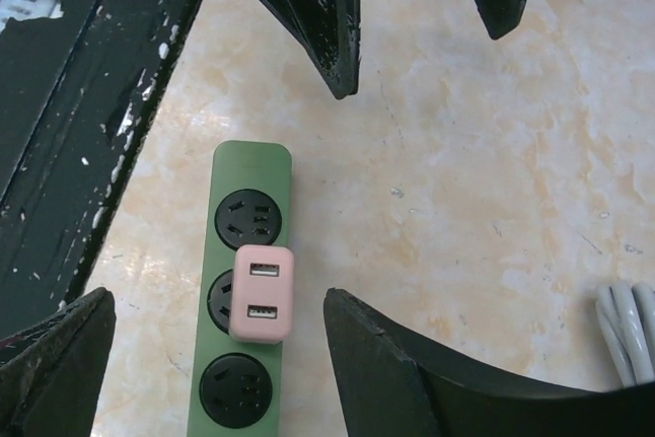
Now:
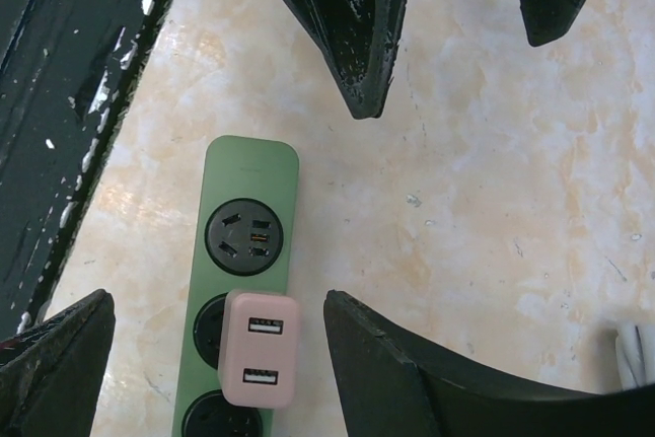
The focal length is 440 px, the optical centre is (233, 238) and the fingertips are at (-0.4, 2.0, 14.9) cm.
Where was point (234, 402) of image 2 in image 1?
[242, 334]
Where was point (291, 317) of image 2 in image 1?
[286, 262]
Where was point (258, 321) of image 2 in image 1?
[258, 266]
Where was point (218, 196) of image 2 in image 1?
[224, 188]
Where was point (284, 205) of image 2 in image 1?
[280, 192]
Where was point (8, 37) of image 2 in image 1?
[53, 80]
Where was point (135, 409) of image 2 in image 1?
[158, 385]
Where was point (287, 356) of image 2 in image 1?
[284, 294]
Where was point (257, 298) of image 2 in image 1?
[256, 248]
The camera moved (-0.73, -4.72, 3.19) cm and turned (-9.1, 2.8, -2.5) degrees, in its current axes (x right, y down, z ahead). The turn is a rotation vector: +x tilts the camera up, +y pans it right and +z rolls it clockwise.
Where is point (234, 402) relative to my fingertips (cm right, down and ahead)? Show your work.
Same point in image 1: (242, 334)
Lens distortion: small
Without the rotation = (242, 334) rotated by (9.1, -2.8, 2.5) degrees = (218, 263)
Disparity in y = 263 − 402 = -139 px
Pixels from centre = 263 − 238 = 25 px
Depth = (focal length × move down − pixels from centre × move ahead) ÷ disparity = (440 × (-4.72) − 25 × 3.19) ÷ (-139) = (-2076.8 − 79.75) ÷ (-139) = -2156.55 ÷ (-139) = 15.5 cm
Right of the camera = (x − centre x) × depth ÷ focal length = (234 − 233) × 15.5 ÷ 440 = 0.0 cm
Down from the camera = (y − centre y) × depth ÷ focal length = (402 − 238) × 15.5 ÷ 440 = 5.8 cm
Offset = (right, down, depth) − fingertips = (0.0, 5.8, 15.5) − (-0.4, 2.0, 14.9) = (0.4, 3.8, 0.6) cm
Between the fingers? no
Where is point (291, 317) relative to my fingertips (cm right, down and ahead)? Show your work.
Same point in image 1: (286, 262)
Lens distortion: small
Without the rotation = (286, 262) rotated by (9.1, -2.8, 2.5) degrees = (265, 194)
Disparity in y = 194 − 317 = -123 px
Pixels from centre = 194 − 238 = -44 px
Depth = (focal length × move down − pixels from centre × move ahead) ÷ disparity = (440 × (-4.72) − (-44) × 3.19) ÷ (-123) = (-2076.8 − (-140.36)) ÷ (-123) = -1936.44 ÷ (-123) = 15.7 cm
Right of the camera = (x − centre x) × depth ÷ focal length = (291 − 233) × 15.7 ÷ 440 = 2.1 cm
Down from the camera = (y − centre y) × depth ÷ focal length = (317 − 238) × 15.7 ÷ 440 = 2.8 cm
Offset = (right, down, depth) − fingertips = (2.1, 2.8, 15.7) − (-0.4, 2.0, 14.9) = (2.5, 0.8, 0.8) cm
Between the fingers? maybe
